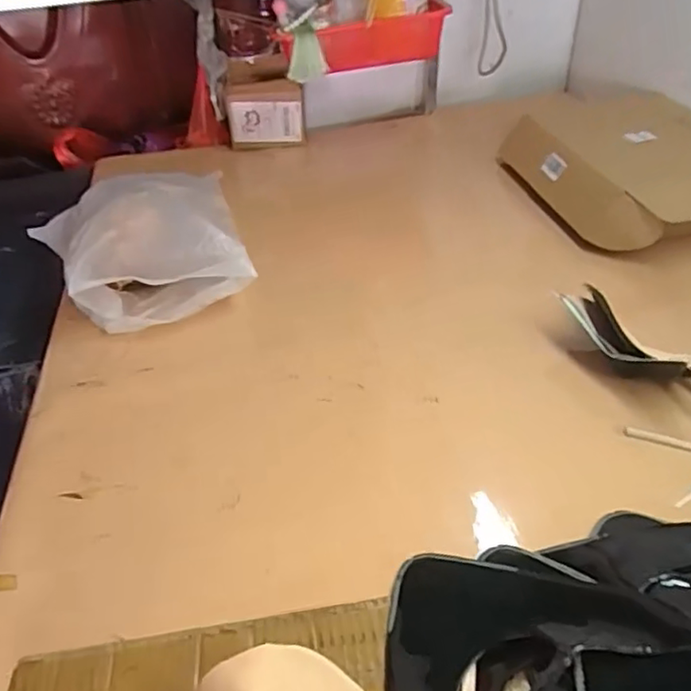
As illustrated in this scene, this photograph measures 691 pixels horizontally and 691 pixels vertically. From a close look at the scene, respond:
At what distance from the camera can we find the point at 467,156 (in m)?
1.159

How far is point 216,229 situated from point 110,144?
2.212ft

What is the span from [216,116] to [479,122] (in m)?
0.510

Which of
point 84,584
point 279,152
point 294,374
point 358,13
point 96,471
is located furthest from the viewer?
point 279,152

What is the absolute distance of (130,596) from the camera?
0.513m

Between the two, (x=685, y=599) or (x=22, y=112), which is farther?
(x=22, y=112)

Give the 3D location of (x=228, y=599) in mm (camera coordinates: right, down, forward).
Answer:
(-101, 220, 525)

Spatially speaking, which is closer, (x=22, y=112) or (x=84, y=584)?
(x=84, y=584)

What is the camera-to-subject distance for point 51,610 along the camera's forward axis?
496 mm

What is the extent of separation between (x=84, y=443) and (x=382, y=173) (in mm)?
833

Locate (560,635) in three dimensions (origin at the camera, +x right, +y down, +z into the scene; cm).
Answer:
(14.5, 19.6, 40.9)

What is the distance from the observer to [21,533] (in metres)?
0.538

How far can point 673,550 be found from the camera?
1.519ft

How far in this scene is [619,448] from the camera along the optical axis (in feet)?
1.958

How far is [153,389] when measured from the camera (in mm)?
668

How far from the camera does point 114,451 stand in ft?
1.977

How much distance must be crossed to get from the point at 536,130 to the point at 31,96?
3.575 feet

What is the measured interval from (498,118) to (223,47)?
21.75 inches

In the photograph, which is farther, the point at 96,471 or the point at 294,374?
the point at 294,374

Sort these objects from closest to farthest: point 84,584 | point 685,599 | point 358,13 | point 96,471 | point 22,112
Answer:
1. point 685,599
2. point 84,584
3. point 96,471
4. point 358,13
5. point 22,112

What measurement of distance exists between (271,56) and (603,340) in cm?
86.9

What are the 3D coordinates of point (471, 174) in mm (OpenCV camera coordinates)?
(243, -331, 1169)

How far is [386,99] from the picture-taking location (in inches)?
53.78
